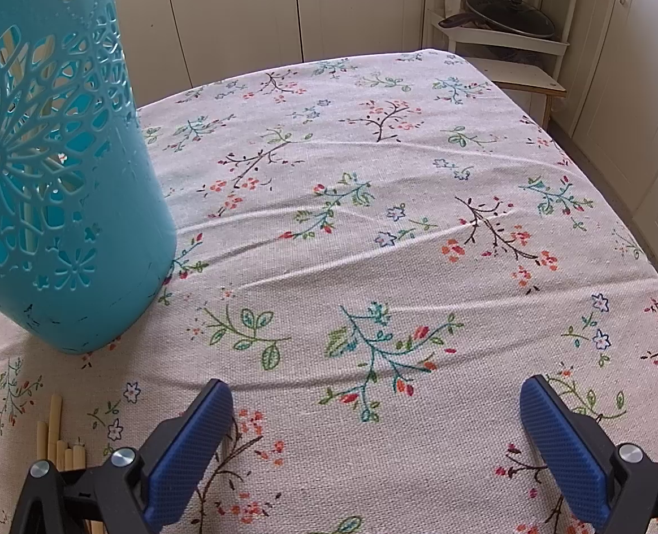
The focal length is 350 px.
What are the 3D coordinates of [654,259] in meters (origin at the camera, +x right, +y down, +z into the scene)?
(0.727, -0.032, 0.529)

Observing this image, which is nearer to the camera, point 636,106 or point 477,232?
point 477,232

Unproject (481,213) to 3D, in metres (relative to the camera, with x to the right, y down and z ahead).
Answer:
(0.074, -0.027, 0.158)

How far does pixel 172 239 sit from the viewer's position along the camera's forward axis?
0.164 m

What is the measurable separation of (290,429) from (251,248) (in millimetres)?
85

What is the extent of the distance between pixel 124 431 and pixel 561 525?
16.6 cm

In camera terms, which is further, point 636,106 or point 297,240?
point 636,106

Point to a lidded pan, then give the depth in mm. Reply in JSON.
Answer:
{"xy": [510, 16], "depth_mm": 676}

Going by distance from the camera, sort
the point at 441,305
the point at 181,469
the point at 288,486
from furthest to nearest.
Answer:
the point at 441,305, the point at 288,486, the point at 181,469

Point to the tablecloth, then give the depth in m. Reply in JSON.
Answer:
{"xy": [403, 259], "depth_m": 0.147}

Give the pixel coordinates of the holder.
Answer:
(35, 150)

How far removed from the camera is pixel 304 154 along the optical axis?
0.659 feet

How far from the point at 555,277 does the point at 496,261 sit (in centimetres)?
2.9

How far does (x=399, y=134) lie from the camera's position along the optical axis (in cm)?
20.4

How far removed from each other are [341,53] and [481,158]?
980mm

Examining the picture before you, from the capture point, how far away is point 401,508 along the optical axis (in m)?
0.088

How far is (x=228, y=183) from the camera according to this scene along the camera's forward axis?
0.194 meters

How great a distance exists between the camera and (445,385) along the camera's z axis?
0.112 meters

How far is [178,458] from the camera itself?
73mm

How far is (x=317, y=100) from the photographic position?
0.798ft
